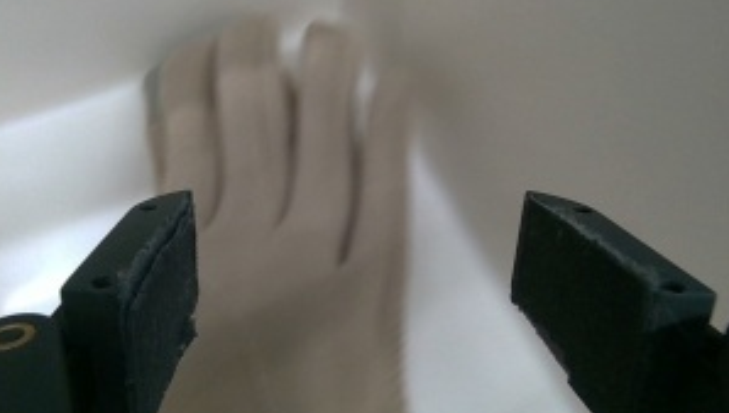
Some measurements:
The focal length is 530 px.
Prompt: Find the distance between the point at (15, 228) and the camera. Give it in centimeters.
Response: 18.4 centimeters.

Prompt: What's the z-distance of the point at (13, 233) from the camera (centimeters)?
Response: 18.3 centimeters.

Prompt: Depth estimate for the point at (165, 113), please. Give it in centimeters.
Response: 21.1 centimeters.

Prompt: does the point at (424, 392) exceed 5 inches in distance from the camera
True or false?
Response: True.

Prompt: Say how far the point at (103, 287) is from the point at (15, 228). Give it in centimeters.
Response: 15.0 centimeters.

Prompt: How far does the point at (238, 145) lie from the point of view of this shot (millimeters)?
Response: 210 millimeters.

